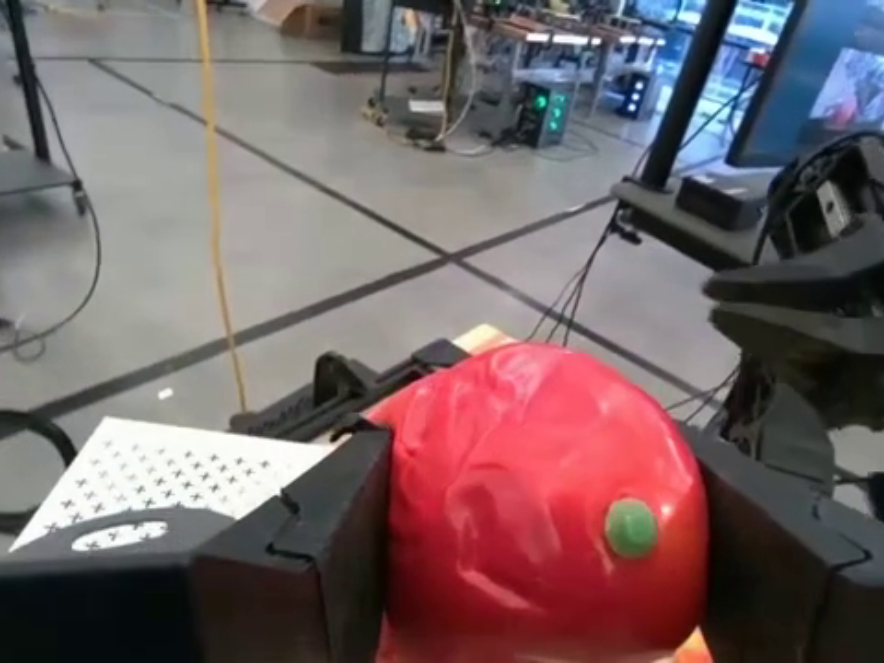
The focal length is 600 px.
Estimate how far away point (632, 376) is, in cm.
237.9
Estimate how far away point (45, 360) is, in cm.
181.9
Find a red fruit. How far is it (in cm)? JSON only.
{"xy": [523, 488], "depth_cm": 7.7}
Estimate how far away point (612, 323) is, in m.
2.70
